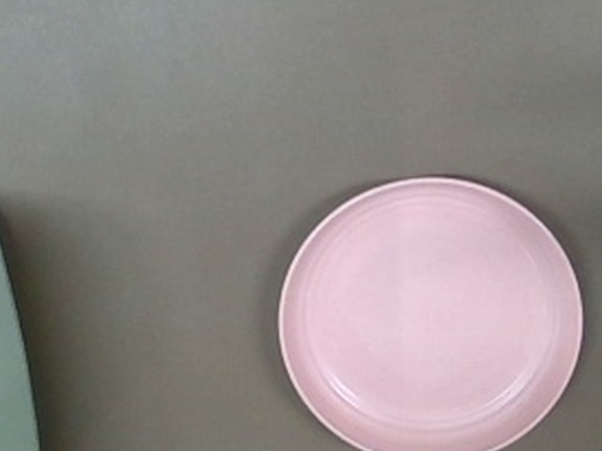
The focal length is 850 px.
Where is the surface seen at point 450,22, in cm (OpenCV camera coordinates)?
(9.5, -13.0, 53.3)

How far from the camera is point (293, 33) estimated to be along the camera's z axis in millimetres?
543

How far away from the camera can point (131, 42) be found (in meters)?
0.553

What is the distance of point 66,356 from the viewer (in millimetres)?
606

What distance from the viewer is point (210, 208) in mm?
574

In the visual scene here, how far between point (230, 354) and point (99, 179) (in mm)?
150

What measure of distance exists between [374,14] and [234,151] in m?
0.128

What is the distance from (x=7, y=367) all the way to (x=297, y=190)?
22.3cm

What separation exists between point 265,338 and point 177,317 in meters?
0.062

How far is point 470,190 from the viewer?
1.806 feet

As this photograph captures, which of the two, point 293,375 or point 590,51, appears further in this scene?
point 293,375

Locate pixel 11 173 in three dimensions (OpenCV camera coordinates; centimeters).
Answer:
(-19.6, -3.6, 57.9)

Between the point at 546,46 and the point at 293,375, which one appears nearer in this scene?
the point at 546,46

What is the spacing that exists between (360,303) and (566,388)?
154 mm

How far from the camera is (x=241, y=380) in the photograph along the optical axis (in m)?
0.599

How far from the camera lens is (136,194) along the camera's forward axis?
576mm

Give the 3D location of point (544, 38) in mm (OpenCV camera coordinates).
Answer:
(155, -120, 530)

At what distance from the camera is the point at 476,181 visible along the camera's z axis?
555 millimetres

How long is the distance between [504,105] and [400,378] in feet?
0.652

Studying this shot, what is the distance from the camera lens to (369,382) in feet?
1.929
